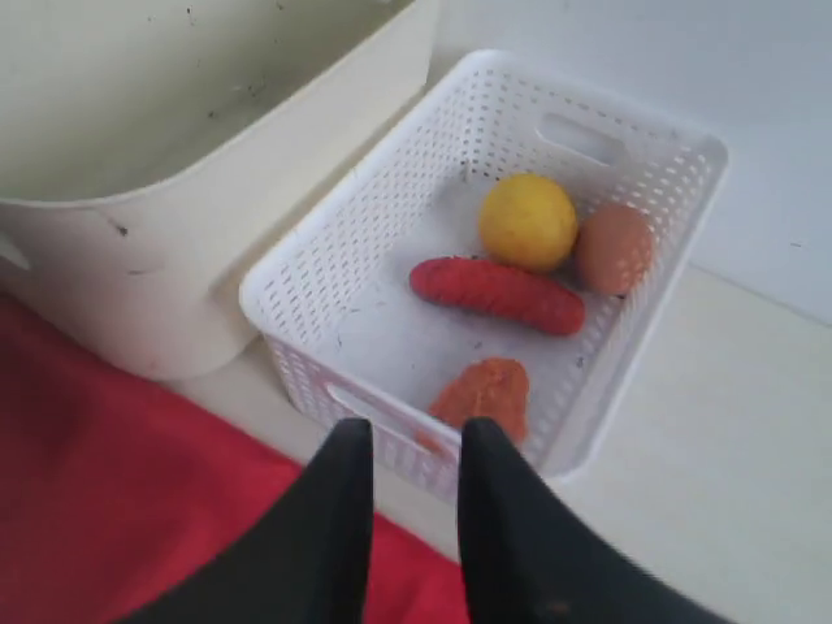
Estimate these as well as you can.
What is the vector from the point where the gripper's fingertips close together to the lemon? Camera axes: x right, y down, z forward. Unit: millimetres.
(60, -66, 216)

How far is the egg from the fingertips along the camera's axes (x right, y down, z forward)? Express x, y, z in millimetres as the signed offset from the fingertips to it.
(107, -52, 220)

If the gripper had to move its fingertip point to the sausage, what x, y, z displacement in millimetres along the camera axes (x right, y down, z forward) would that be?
(45, -27, 213)

